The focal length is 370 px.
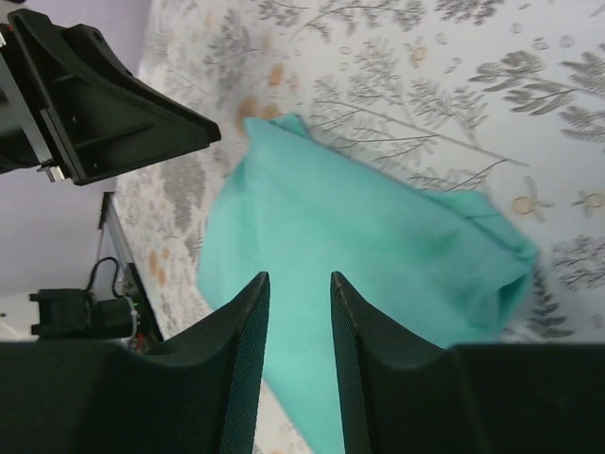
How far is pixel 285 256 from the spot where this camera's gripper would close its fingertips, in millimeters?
107

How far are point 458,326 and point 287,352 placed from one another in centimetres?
10.9

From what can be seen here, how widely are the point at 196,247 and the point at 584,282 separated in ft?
1.239

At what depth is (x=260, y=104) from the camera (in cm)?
34.1

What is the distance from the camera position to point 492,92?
0.184 m

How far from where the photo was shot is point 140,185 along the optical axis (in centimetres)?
60.8

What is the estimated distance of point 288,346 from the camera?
237 millimetres

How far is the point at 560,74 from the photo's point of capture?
6.39 inches

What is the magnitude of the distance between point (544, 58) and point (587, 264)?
0.094 m

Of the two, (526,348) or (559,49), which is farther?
(559,49)

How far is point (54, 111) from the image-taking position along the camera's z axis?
22.3 cm

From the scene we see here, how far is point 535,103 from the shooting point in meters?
0.169

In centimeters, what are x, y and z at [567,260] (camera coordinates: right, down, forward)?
(11.5, 1.3, 15.9)

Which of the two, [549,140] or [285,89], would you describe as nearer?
[549,140]

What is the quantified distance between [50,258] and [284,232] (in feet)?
2.444

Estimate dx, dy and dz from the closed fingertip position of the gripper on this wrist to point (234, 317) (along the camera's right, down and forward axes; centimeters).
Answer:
(-1.6, 0.3, -5.3)

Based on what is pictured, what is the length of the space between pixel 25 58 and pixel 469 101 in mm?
254

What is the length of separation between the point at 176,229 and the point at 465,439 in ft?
1.607

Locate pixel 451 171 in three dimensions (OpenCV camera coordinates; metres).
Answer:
(0.080, -0.032, 0.201)

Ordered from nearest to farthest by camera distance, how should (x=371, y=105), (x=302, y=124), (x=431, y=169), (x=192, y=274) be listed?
(x=431, y=169), (x=371, y=105), (x=302, y=124), (x=192, y=274)

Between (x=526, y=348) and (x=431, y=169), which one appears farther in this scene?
(x=431, y=169)

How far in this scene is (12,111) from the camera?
0.761 ft

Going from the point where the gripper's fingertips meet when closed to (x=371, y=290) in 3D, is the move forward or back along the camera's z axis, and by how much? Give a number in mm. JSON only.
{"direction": "forward", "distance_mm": 58}

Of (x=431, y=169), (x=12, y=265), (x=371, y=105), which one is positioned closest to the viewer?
(x=431, y=169)

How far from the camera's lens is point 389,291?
198 millimetres

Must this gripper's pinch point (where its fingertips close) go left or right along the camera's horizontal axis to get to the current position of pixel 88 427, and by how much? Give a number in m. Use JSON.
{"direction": "left", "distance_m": 0.017}

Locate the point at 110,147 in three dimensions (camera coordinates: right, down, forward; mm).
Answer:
(-126, -55, 242)
